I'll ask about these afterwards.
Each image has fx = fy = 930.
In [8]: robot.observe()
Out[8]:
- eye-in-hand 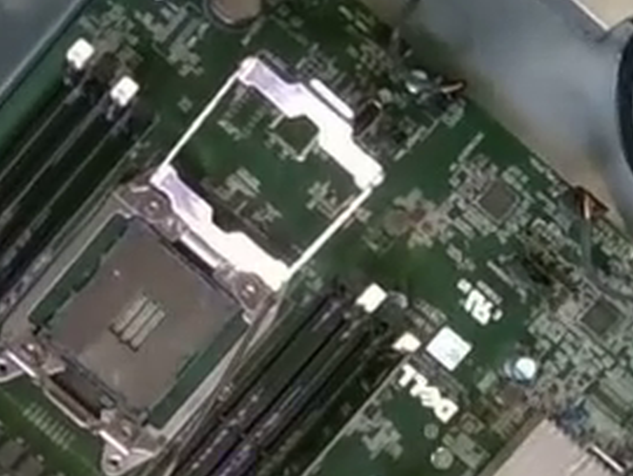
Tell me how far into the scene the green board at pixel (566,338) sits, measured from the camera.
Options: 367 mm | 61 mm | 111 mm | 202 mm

367 mm

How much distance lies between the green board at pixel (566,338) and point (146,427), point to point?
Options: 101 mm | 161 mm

161 mm

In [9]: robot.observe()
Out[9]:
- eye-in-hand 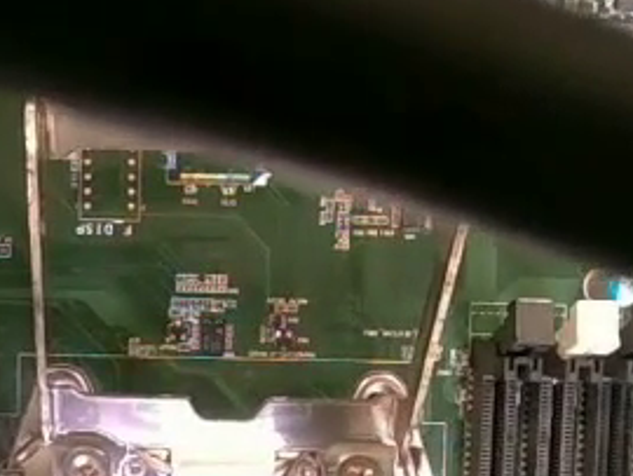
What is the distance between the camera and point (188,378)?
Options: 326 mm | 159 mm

159 mm

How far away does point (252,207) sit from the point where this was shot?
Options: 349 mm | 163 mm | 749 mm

163 mm

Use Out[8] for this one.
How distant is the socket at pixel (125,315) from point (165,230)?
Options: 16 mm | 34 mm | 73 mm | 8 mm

34 mm

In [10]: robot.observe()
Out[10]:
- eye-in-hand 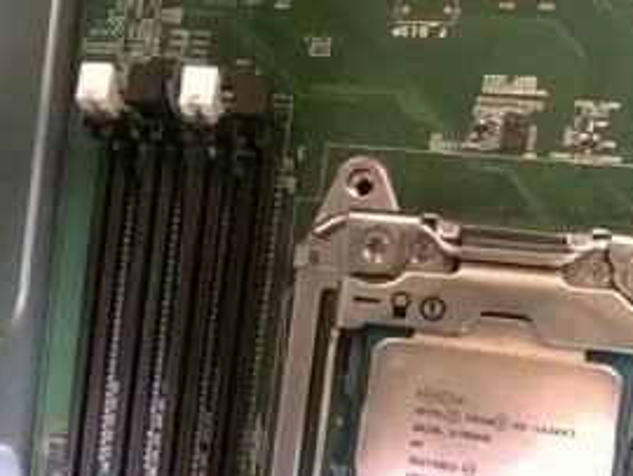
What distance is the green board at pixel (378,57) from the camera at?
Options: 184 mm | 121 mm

184 mm

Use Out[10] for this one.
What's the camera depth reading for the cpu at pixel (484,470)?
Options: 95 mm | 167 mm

167 mm

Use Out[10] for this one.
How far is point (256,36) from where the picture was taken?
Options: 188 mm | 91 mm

188 mm

